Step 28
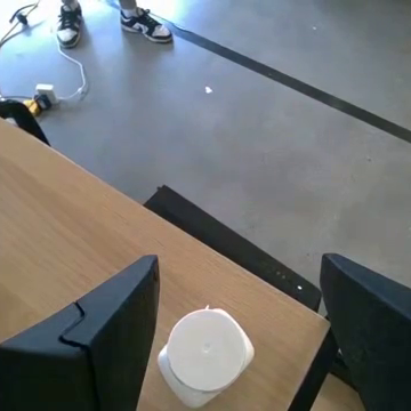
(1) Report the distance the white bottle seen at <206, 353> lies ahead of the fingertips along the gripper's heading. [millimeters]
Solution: 48
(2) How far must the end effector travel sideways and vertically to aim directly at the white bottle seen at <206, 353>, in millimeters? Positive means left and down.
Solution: [+13, +75]
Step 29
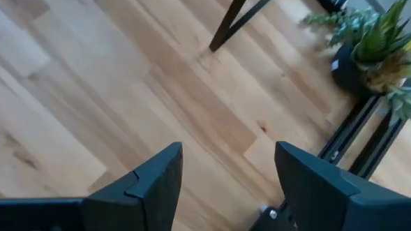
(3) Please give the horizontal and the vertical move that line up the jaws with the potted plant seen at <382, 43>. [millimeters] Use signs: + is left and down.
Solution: [-215, -37]
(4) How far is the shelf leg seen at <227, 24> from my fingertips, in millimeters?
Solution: 233
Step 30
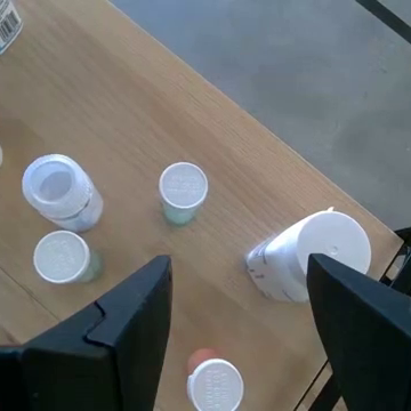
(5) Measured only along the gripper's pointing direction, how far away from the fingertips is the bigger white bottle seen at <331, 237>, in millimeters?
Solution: 69
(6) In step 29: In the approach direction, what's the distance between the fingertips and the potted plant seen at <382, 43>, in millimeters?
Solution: 215
